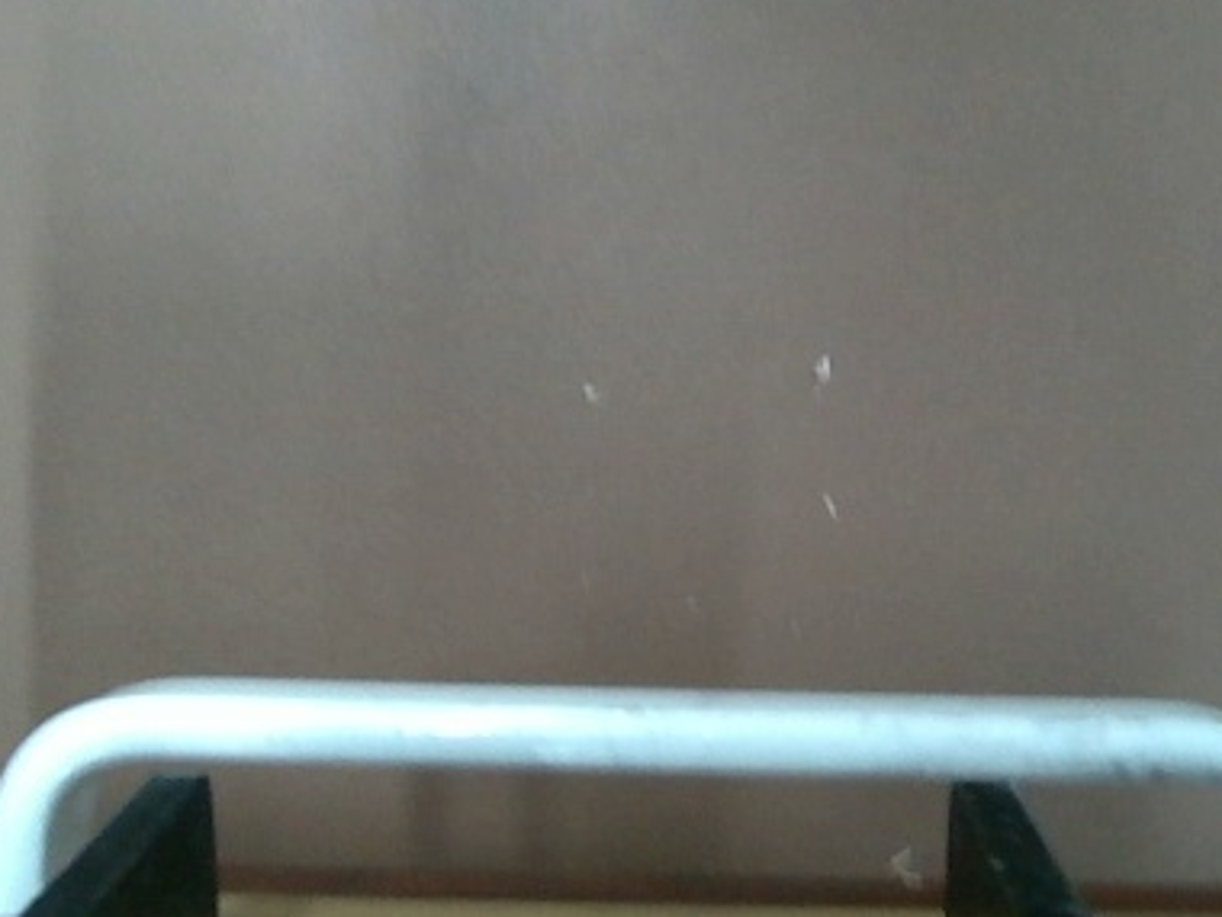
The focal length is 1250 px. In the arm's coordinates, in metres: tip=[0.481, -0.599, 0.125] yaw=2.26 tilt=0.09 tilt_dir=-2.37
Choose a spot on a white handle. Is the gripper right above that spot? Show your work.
White handle: at (168, 719)
Where the gripper would land: (622, 638)
Offset right in the image ≈ -0.049 m
Offset up in the image ≈ 0.021 m (measured in the arm's xy plane; from this camera angle, the point appears below the landing spot)
Image right, in the arm's axes = (cos(yaw), sin(yaw)) = (cos(2.26), sin(2.26)) = (-0.636, 0.772)
Image up, in the arm's axes = (-sin(yaw), cos(yaw)) = (-0.772, -0.636)
Move = offset right * image right + offset up * image up = -0.049 * (-0.636, 0.772) + 0.021 * (-0.772, -0.636) = (0.015, -0.051) m
Target = tip + move = (0.481, -0.599) + (0.015, -0.051) = (0.496, -0.650) m
Length of the move = sqrt(0.015^2 + (-0.051)^2) = 0.053 m
Lined up (within 0.02 m)? 0.053 >= 0.02, so no
